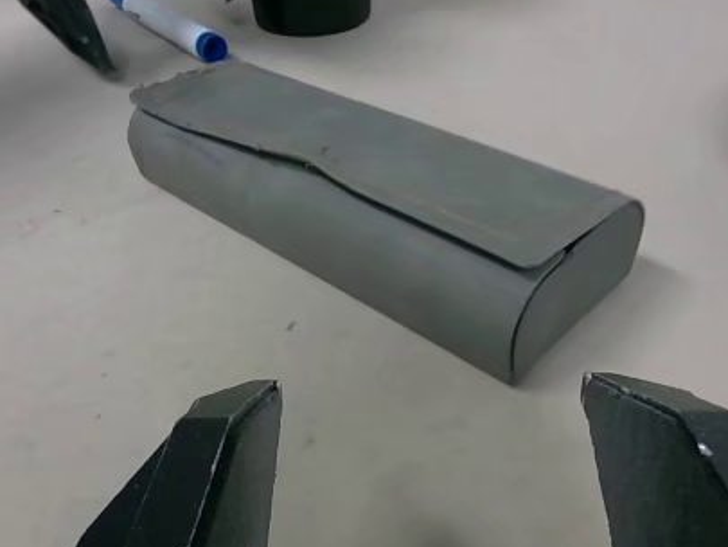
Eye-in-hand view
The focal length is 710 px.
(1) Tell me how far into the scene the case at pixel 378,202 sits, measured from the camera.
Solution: 0.167 m.
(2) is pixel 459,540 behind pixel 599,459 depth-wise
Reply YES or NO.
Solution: YES.
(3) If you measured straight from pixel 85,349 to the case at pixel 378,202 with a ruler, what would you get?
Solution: 0.081 m.
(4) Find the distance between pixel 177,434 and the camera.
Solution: 0.077 m.
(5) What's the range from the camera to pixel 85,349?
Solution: 0.172 m.
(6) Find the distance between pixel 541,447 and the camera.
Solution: 0.144 m.
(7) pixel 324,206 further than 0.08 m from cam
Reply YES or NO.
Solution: YES.
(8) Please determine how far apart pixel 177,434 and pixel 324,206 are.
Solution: 0.107 m.
